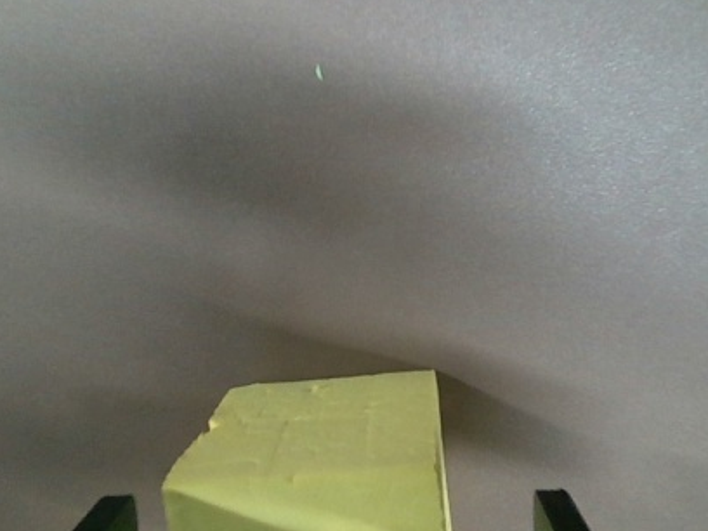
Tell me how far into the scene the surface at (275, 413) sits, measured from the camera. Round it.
18 cm
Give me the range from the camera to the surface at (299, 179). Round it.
19 cm
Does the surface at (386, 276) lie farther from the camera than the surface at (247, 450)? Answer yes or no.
Yes
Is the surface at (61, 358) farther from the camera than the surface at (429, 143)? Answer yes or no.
Yes
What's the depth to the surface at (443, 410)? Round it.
20 cm
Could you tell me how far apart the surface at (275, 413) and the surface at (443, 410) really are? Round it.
5 cm
